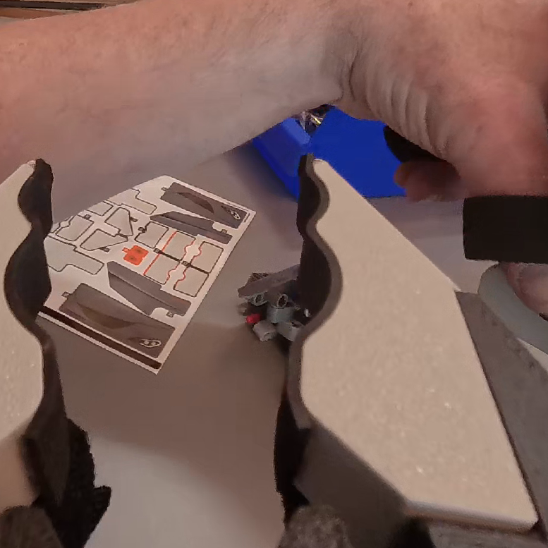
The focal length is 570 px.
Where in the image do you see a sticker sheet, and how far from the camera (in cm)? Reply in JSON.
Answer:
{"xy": [150, 266], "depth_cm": 32.2}

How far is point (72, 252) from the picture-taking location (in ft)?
1.014

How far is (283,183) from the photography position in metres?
0.427

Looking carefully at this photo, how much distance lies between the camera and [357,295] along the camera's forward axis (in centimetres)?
9.4

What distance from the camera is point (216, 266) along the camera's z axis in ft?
1.114

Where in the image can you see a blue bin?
[326, 148]

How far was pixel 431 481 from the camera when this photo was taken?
0.233 feet

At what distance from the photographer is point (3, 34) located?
20.4 cm

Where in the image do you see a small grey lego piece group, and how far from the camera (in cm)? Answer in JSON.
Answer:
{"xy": [274, 302], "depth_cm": 29.5}
